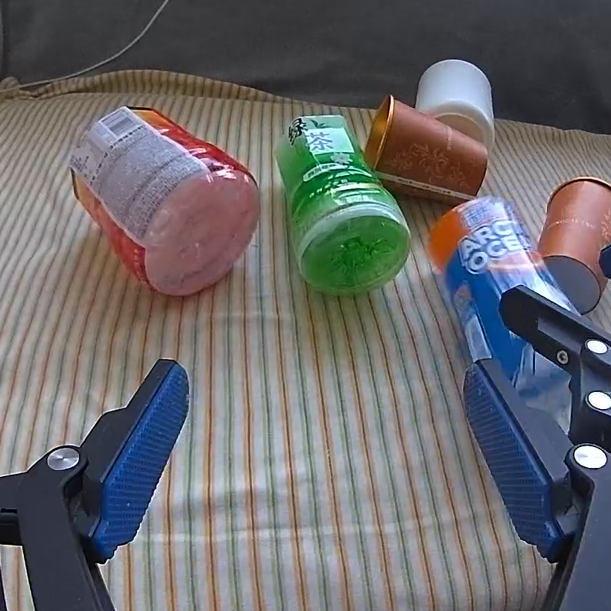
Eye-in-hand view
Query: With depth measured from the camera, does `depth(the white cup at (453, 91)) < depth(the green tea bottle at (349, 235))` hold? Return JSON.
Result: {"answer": "no"}
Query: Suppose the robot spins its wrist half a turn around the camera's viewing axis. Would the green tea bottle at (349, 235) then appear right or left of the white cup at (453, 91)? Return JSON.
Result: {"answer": "right"}
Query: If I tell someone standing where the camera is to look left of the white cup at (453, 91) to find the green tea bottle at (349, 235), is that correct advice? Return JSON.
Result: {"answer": "yes"}
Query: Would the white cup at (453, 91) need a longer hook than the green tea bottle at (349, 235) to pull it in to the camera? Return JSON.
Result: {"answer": "yes"}
